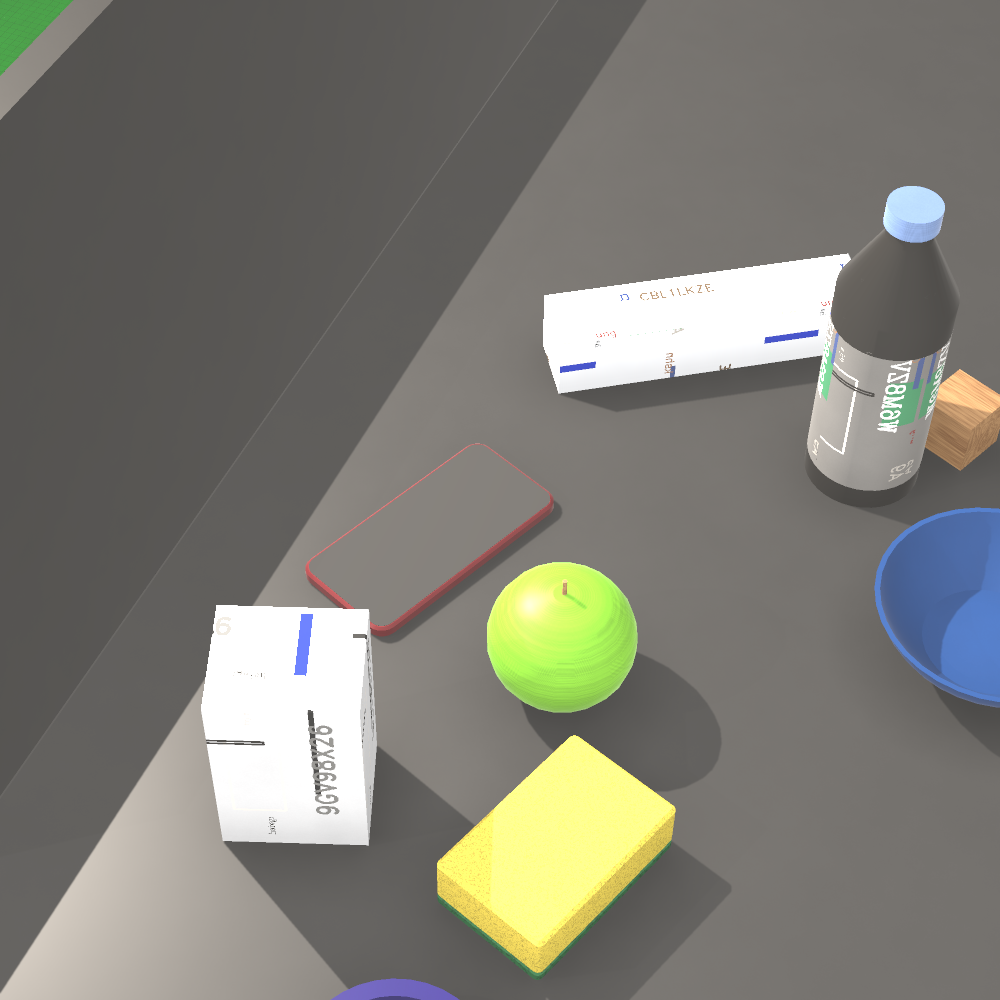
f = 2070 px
The bottle at (883, 358) sits 111.4cm from the camera.
Between the spot at pixel (946, 830) and the spot at pixel (567, 285), the object deeper in the scene is the spot at pixel (567, 285).
The camera is separated from the spot at pixel (917, 352) by 111.1cm.
Measured from the camera, the box at (689, 323) is 124.3cm away.
Relative to the camera, the sponge at (555, 856) sits at a depth of 100.6cm.
